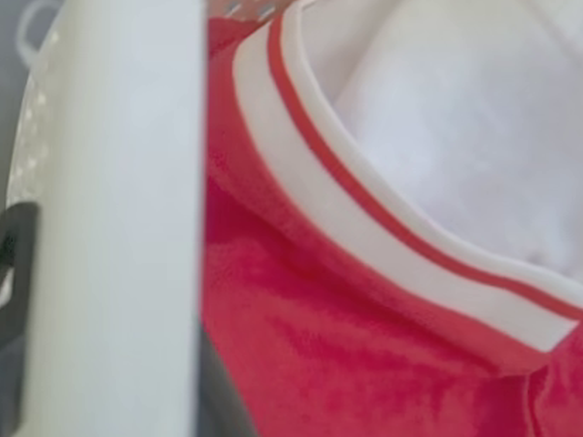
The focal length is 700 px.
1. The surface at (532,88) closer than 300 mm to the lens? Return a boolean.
True
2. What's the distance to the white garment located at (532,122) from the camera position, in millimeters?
149 mm
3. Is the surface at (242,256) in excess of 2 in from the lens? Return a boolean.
True
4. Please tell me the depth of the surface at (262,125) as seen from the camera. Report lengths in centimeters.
13 cm
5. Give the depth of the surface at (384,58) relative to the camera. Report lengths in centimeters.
15 cm
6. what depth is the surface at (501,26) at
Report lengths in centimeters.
15 cm
